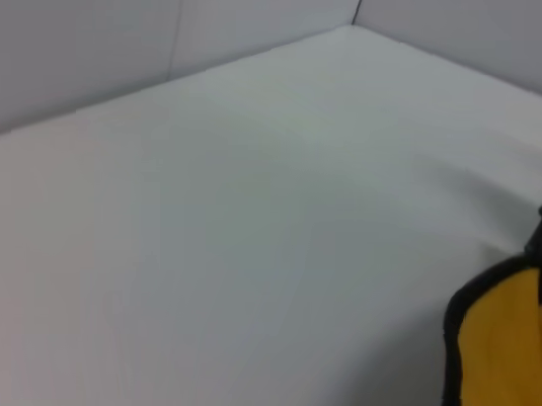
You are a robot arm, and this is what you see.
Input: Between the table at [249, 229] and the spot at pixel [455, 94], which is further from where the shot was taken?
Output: spot at pixel [455, 94]
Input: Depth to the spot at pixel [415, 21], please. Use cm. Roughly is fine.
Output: 77
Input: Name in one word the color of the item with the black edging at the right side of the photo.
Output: Yellow
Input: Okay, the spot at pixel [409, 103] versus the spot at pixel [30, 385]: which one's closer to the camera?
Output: spot at pixel [30, 385]
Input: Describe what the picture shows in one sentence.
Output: A mostly empty, plain white surface with pale walls or panels behind it, and part of a yellow item with black edging at the lower right.
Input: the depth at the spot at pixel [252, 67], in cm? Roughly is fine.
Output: 64
